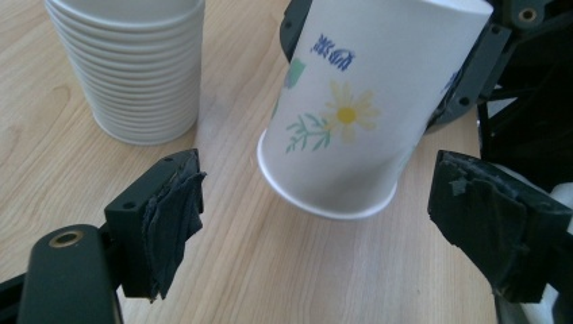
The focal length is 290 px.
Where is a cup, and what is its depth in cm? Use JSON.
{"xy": [383, 50], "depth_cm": 8.2}
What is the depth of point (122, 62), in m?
0.141
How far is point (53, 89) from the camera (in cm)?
20.3
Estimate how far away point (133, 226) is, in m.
0.066
